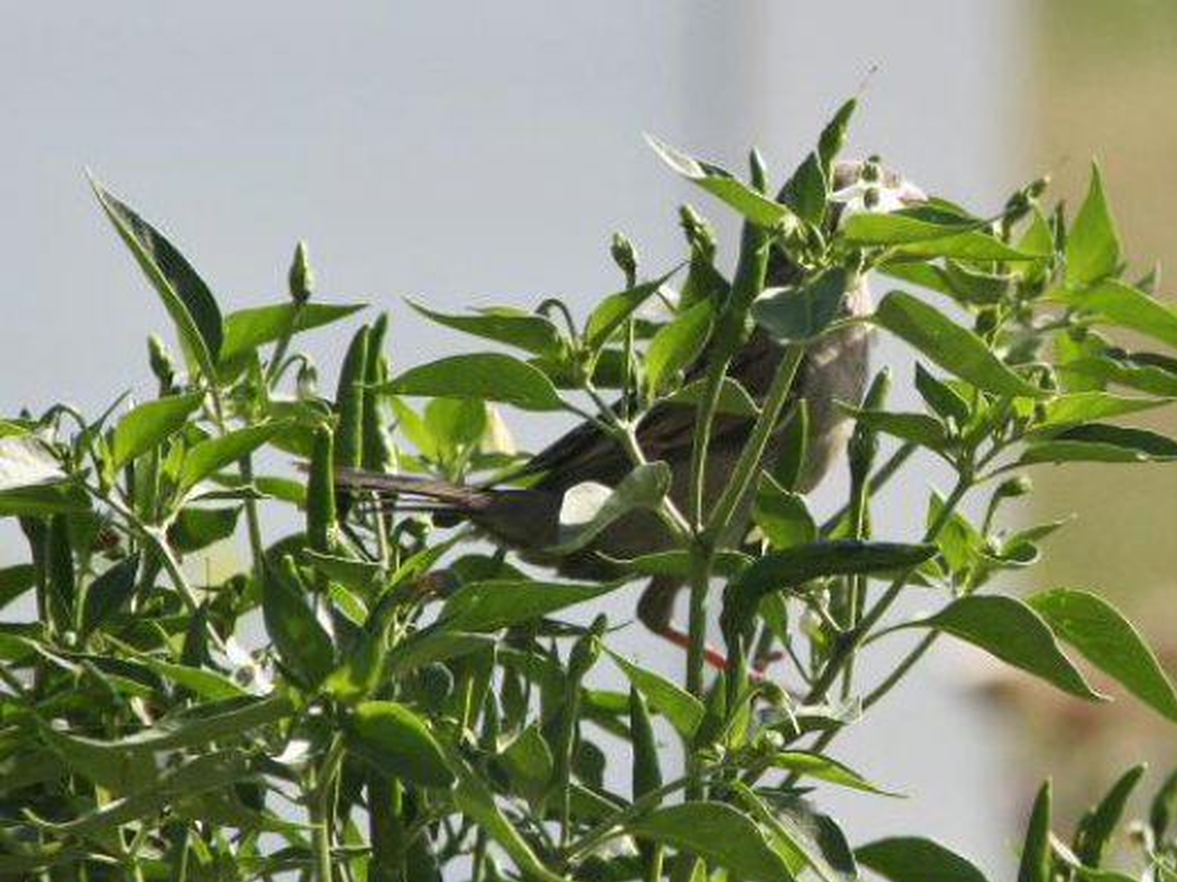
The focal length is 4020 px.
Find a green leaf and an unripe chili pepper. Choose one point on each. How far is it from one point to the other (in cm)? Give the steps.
Green leaf: pixel (1169, 325), depth ≈ 85.2 cm
Unripe chili pepper: pixel (323, 493), depth ≈ 81.4 cm
Difference across the image ≈ 17.9 cm
Depth difference = 85.2 - 81.4 = 3.8 cm
Straight-line distance = sqrt(difference across the image^2 + depth difference^2) = sqrt(17.9^2 + 3.8^2) = 18.3 cm
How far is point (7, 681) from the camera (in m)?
0.84
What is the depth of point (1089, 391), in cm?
86.5
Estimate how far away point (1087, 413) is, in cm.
85.3
